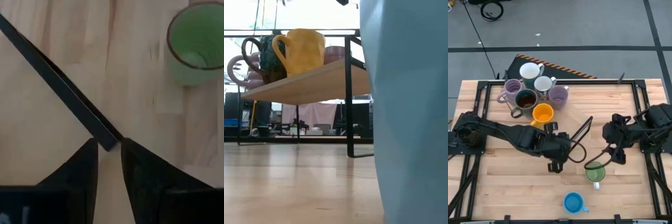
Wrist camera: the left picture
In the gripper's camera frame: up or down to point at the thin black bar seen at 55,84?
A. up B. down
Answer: A
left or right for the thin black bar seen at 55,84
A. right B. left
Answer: B
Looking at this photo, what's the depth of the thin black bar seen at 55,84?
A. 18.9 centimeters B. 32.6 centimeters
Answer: A
